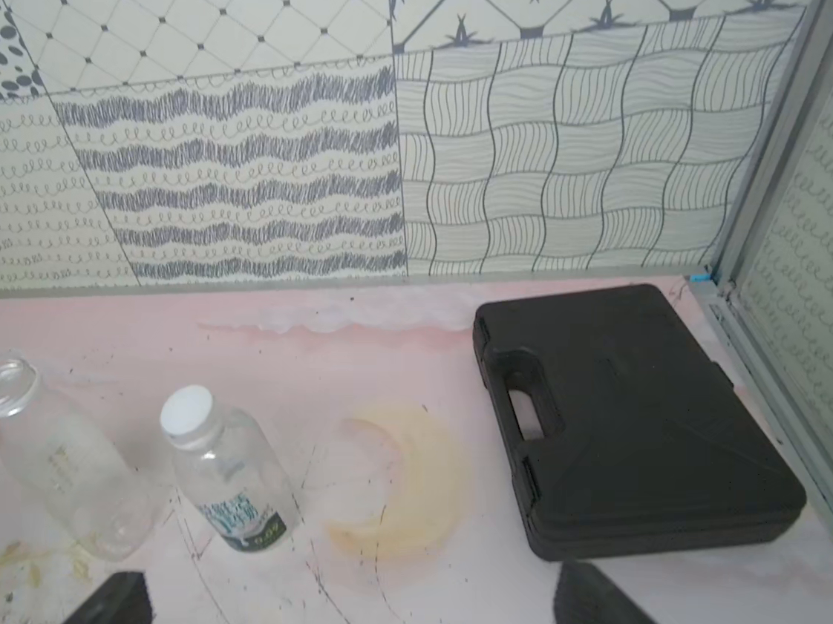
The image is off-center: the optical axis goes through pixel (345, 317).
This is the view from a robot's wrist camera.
Input: Please report the offset of the bottle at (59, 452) from the fingertips as a signed x, y, z triple in centimeters along the camera axes x right, y down, z forward.
Output: (-21.1, 4.8, 27.0)
